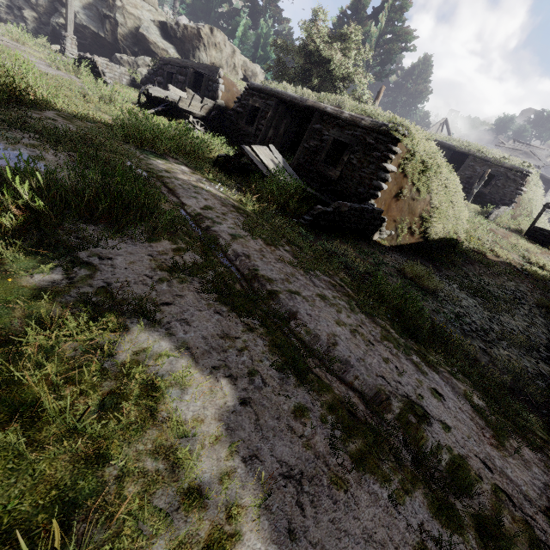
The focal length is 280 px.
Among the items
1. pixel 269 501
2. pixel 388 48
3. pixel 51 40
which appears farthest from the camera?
pixel 388 48

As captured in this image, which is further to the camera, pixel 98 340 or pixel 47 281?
pixel 47 281

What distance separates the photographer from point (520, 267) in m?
10.9

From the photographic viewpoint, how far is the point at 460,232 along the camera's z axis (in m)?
11.6

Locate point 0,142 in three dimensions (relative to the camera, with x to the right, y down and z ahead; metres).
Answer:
(-3.87, -1.87, 3.87)

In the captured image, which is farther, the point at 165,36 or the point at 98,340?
the point at 165,36

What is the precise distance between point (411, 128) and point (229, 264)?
7.88m

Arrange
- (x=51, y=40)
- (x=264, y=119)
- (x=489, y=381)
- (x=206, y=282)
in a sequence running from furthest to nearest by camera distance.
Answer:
(x=51, y=40) > (x=264, y=119) > (x=489, y=381) > (x=206, y=282)

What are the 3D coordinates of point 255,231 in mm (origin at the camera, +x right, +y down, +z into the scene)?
(-338, -758, 4805)

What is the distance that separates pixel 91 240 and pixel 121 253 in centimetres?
29

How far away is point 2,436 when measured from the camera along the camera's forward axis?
1387mm

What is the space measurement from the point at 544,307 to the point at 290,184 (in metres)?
8.97

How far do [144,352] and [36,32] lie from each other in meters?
29.6

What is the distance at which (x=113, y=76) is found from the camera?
50.2ft

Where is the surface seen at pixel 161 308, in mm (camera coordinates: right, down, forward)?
(-996, 290, 2406)

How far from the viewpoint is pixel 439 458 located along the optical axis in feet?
7.49

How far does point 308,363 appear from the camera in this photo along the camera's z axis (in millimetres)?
2408

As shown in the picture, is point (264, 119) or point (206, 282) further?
point (264, 119)

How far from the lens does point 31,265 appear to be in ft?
7.61

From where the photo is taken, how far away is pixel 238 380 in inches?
83.0

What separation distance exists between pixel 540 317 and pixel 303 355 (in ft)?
31.2

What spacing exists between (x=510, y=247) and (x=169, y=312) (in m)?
15.3

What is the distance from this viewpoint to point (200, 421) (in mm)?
1730
